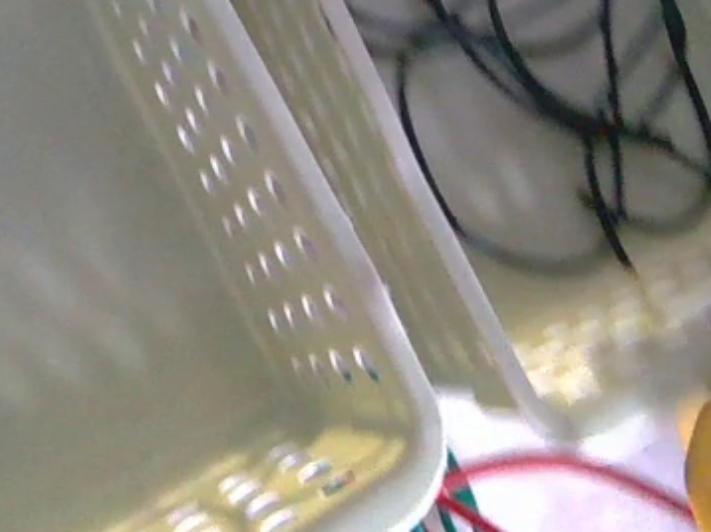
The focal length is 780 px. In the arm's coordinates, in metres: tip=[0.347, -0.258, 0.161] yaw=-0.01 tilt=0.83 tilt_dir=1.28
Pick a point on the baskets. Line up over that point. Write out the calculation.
Baskets: pixel (346, 513)
Where the gripper would land: (157, 426)
Error right in the image ≈ 0.029 m
Error up in the image ≈ -0.016 m
Image right, in the arm's axes = (cos(yaw), sin(yaw)) = (cos(-0.01), sin(-0.01)) = (1.000, -0.010)
Image up, in the arm's axes = (-sin(yaw), cos(yaw)) = (0.010, 1.000)
Move = error right × image right + error up × image up = 0.029 × (1.000, -0.010) + (-0.016) × (0.010, 1.000) = (0.029, -0.016) m
New position = tip + move = (0.347, -0.258) + (0.029, -0.016) = (0.376, -0.274) m
Distance to move = √(0.029² + (-0.016)²) = 0.033 m
Lined up before the move (within 0.02 m)? 0.033 ≥ 0.02, so no
